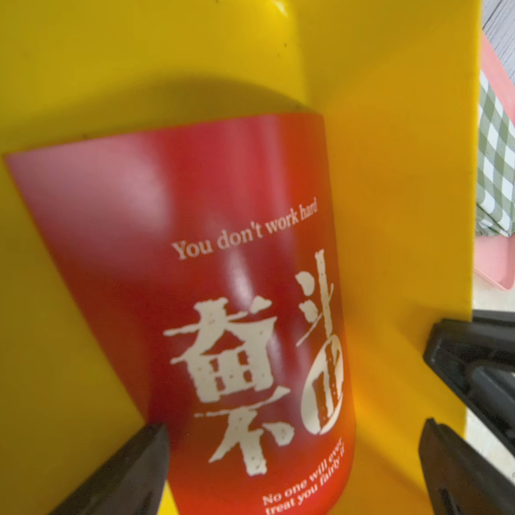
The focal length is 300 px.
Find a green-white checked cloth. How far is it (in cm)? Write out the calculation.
Pixel: (496, 129)
Edge pixels: (498, 234), (500, 101)
Size in pixels = √((500 - 498)² + (234 - 101)²) = 133 px
Real size ≈ 17.0 cm
Depth = focal length × real size / size in pixels = 300 × 17.0 / 133 = 38.3 cm
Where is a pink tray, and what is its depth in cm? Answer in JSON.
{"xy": [496, 251], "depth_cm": 40.3}
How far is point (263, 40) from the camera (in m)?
0.09
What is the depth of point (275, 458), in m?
0.09
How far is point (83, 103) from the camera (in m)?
0.07
